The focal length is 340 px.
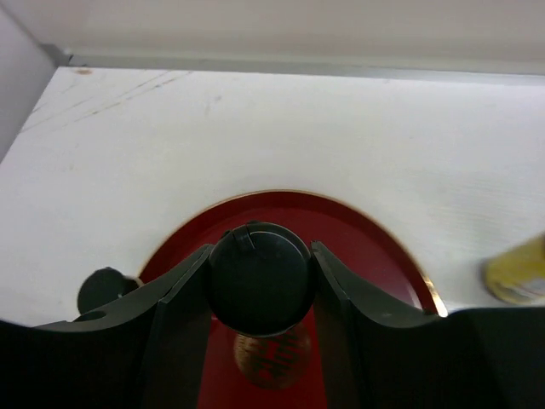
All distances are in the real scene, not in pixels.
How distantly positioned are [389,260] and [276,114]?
220mm

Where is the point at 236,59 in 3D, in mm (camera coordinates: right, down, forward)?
(-53, -208, 468)

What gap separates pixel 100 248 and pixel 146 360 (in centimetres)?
36.4

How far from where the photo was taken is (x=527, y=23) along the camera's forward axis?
33.7 centimetres

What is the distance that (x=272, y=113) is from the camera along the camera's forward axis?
418 mm

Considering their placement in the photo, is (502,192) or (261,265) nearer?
(261,265)

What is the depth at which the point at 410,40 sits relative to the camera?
39.1 cm

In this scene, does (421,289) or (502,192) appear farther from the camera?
(502,192)

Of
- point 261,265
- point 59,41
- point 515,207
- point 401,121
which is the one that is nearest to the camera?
point 261,265

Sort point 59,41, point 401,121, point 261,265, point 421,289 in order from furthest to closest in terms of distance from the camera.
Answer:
point 59,41 > point 401,121 > point 421,289 > point 261,265

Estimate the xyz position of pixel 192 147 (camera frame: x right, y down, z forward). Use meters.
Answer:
(-0.103, -0.075, 0.420)

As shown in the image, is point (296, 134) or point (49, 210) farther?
point (49, 210)

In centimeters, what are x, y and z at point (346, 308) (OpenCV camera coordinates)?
(1.7, 2.4, 7.8)

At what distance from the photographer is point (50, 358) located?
4.5cm

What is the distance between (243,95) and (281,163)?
0.387 ft

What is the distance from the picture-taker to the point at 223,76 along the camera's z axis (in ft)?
1.509

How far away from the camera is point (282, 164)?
386 mm

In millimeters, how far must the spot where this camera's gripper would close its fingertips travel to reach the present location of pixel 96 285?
167

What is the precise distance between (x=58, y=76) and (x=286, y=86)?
38.2cm

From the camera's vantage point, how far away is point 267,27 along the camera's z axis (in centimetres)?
42.6

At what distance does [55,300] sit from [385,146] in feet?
1.338

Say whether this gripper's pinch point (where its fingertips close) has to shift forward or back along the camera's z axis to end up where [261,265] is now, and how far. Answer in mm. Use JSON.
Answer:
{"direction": "back", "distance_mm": 25}

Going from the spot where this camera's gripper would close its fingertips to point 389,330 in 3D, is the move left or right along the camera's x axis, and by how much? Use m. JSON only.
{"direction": "right", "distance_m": 0.021}

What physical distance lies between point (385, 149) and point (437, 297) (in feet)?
0.549

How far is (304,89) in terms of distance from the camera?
16.71 inches

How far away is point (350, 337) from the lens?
0.231 feet

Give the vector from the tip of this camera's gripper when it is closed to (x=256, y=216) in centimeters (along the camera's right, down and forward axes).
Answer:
(-1.4, -1.0, 21.1)
